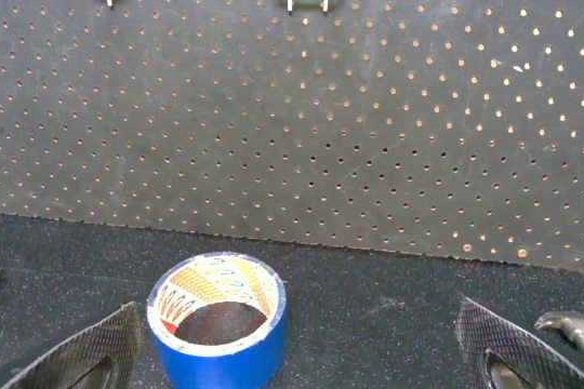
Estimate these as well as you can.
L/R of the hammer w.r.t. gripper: Right
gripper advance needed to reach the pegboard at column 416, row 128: 0.223 m
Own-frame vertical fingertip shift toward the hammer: Down
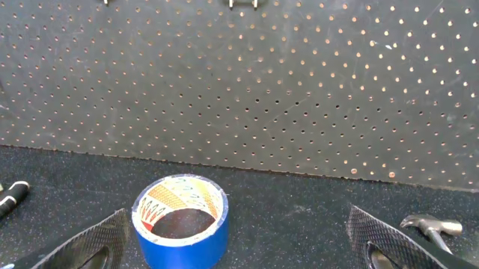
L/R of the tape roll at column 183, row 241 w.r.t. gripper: Left
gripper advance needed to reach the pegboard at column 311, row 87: 0.224 m
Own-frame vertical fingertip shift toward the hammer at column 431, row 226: Down
